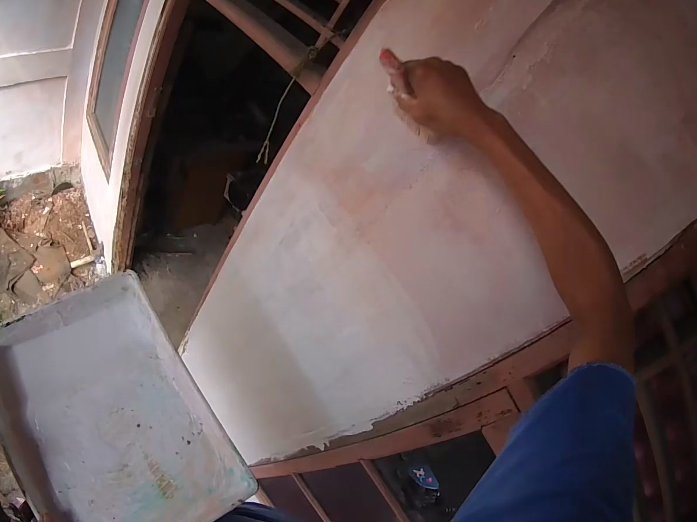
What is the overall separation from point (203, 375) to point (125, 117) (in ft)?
3.518

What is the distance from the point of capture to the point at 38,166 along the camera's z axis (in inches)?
63.82

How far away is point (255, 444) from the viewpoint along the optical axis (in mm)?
1055

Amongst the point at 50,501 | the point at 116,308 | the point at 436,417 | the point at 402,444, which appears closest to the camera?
the point at 50,501

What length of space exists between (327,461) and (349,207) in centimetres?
64.3

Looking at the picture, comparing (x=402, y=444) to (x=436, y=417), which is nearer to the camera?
(x=436, y=417)

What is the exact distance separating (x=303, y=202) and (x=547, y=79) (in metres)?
0.472

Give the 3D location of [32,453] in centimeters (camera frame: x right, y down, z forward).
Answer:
(-37.7, 23.8, 25.9)

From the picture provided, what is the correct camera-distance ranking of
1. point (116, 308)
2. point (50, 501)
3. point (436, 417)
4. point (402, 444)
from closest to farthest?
point (50, 501) → point (116, 308) → point (436, 417) → point (402, 444)

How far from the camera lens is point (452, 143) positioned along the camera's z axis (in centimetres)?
44.8

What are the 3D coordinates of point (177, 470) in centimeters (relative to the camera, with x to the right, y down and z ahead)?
(-20.9, 26.7, 35.8)

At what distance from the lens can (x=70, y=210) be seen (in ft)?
6.195

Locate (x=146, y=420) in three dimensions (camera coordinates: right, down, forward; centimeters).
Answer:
(-25.6, 20.8, 37.5)

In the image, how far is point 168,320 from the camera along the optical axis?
2.140 m

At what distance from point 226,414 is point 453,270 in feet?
3.278

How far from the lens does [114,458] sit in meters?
0.325

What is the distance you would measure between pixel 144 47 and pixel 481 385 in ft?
4.527

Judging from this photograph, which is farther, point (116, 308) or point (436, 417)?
point (436, 417)

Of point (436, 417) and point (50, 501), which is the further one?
point (436, 417)

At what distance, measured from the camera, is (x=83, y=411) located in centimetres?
33.6

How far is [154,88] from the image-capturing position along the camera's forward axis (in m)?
1.034

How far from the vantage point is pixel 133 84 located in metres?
1.050

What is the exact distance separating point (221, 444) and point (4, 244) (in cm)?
224.1
